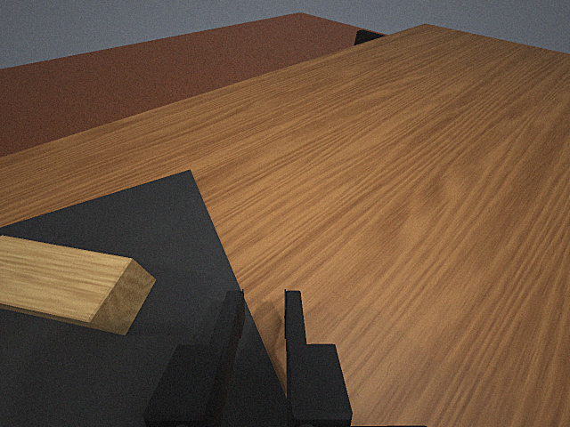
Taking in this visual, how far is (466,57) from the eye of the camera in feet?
1.591

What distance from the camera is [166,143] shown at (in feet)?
0.922

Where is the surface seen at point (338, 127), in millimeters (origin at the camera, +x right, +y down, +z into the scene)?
(73, -117, 307)

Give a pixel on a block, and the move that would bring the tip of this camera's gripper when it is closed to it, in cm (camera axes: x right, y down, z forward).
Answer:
(71, 285), offset (-11.1, -1.1, -0.2)

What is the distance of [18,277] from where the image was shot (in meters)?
0.133

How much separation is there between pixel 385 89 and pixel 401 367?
1.327 ft

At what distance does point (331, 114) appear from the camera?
32.9 cm

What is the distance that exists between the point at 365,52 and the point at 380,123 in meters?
0.297

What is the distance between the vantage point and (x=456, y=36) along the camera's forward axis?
0.580 meters

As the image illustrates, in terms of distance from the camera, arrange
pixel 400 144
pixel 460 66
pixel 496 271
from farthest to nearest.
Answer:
pixel 460 66 > pixel 400 144 > pixel 496 271

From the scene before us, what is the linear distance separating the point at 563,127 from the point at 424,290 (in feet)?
1.184

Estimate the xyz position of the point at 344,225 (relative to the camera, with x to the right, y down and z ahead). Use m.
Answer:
(0.054, 0.011, 0.205)

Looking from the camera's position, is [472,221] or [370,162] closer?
[472,221]

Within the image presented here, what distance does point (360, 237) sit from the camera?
0.644ft

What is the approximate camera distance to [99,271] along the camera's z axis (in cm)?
13.5

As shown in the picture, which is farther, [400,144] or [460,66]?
[460,66]

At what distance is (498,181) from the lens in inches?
9.56

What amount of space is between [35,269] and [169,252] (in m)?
0.074
